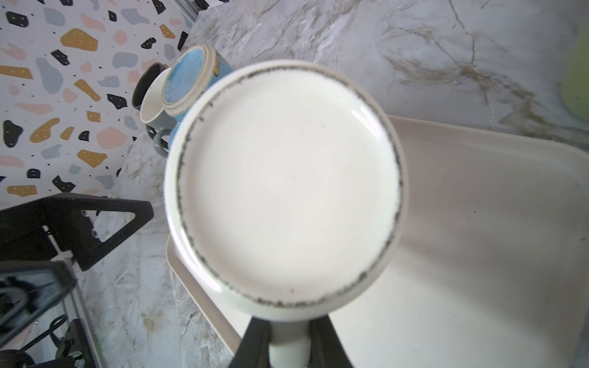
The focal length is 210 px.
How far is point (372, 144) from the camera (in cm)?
6.4
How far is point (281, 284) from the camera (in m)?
0.058
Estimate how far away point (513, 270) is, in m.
0.138
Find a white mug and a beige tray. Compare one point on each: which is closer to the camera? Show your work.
White mug: pixel (285, 187), depth ~ 6.3 cm
Beige tray: pixel (479, 295), depth ~ 14.3 cm
Compare the depths: 6.3 < 14.3
Closer to the camera: white mug
